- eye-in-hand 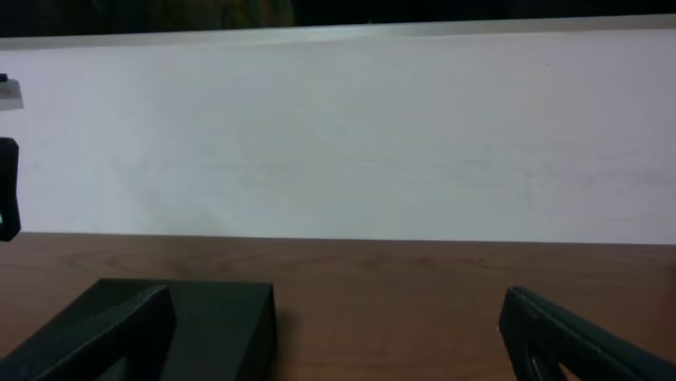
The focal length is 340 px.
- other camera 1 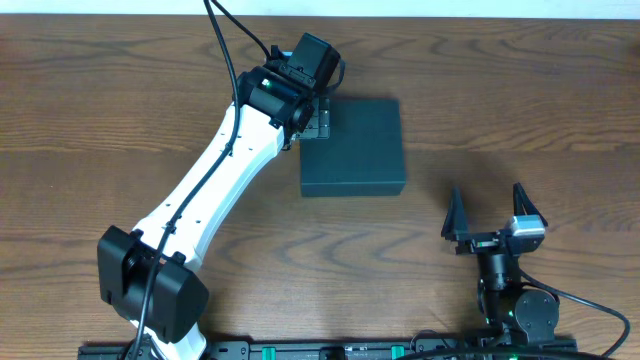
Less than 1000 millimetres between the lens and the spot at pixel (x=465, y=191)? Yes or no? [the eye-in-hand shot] yes
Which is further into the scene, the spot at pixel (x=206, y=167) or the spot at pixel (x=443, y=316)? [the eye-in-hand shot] spot at pixel (x=206, y=167)
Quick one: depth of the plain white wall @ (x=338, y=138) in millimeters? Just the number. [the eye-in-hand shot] 595
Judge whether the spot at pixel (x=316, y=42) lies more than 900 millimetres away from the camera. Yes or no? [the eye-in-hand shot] no
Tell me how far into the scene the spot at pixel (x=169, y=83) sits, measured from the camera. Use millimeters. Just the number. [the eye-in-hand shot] 593
